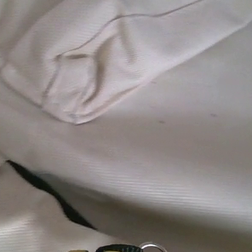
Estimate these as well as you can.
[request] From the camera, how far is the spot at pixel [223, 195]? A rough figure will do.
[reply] ~0.14 m
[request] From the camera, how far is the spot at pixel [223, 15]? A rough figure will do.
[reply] ~0.17 m
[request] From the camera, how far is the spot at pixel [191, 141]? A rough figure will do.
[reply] ~0.15 m
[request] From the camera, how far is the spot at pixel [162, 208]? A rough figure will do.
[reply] ~0.14 m
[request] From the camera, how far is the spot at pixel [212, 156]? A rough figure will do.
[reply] ~0.15 m
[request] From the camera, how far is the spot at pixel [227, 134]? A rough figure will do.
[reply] ~0.16 m
